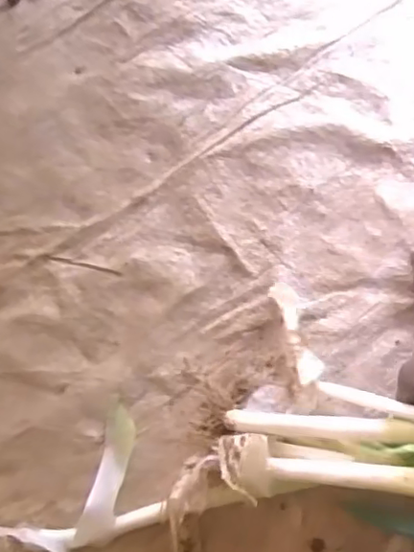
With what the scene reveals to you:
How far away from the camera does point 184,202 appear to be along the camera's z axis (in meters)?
0.711

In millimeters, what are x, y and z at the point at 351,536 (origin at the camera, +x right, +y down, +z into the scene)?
(150, 266, 575)

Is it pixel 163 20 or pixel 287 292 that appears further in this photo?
pixel 163 20

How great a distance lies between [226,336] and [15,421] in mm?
249

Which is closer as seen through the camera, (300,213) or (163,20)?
(300,213)

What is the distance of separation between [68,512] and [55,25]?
2.021ft

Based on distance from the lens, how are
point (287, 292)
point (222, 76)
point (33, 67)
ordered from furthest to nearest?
point (33, 67) > point (222, 76) > point (287, 292)

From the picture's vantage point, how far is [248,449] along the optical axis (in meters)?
0.561

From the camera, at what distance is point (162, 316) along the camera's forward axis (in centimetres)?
68.7

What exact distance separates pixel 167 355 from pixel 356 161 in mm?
322

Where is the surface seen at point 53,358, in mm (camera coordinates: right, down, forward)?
(-166, 92, 704)

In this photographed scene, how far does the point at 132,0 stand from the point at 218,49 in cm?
14.3

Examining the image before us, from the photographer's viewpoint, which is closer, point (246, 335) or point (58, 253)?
point (246, 335)

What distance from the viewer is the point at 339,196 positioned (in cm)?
66.5

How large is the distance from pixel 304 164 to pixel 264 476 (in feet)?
1.187

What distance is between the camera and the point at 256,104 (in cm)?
71.8

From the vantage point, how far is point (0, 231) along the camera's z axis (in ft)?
2.497

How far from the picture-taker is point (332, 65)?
70.9cm

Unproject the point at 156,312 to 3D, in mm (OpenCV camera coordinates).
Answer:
(-52, 41, 689)

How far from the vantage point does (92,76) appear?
30.90 inches

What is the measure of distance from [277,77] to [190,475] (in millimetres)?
487

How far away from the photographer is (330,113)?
0.690 m

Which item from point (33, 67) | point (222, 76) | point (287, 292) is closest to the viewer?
point (287, 292)
